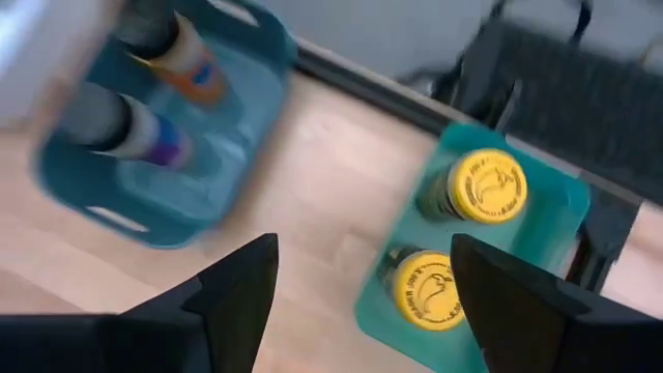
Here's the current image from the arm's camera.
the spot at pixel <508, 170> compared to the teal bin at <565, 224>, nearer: the spot at pixel <508, 170>
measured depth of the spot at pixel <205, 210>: 32.1 cm
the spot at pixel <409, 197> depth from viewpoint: 32.6 cm
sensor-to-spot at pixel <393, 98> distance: 32.2 cm
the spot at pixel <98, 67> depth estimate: 26.5 cm
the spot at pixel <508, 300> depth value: 7.5 cm
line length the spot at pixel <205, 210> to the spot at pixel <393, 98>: 20.9 cm
